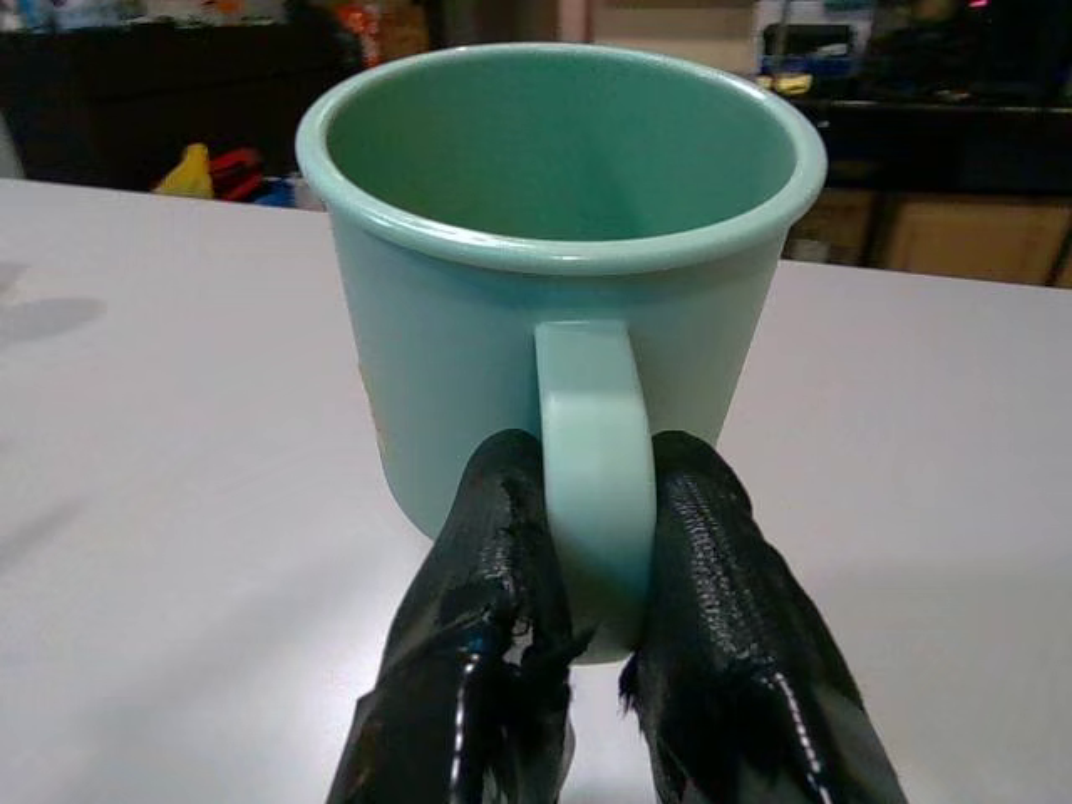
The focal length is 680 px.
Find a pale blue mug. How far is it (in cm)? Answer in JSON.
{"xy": [563, 218], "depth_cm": 16.0}
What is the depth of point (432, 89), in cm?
13.2
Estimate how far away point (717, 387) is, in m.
0.113
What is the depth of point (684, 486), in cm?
7.1
